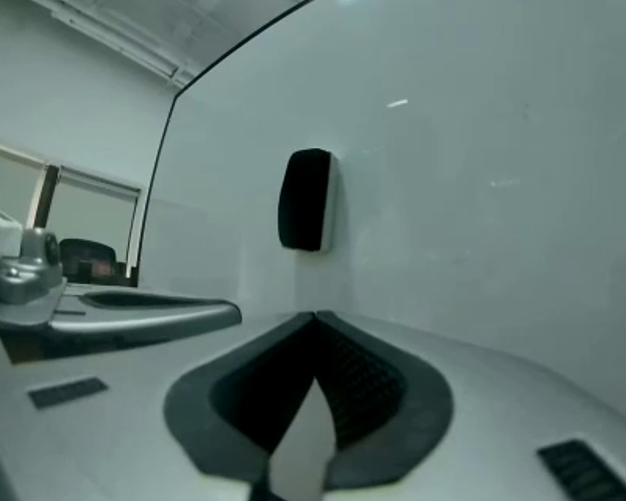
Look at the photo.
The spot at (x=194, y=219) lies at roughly 41 centimeters from the camera.
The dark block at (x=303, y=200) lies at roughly 24 centimeters from the camera.
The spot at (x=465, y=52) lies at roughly 17 centimeters from the camera.
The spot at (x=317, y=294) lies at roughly 26 centimeters from the camera.
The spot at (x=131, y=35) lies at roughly 111 centimeters from the camera.
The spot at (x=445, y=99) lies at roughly 19 centimeters from the camera.
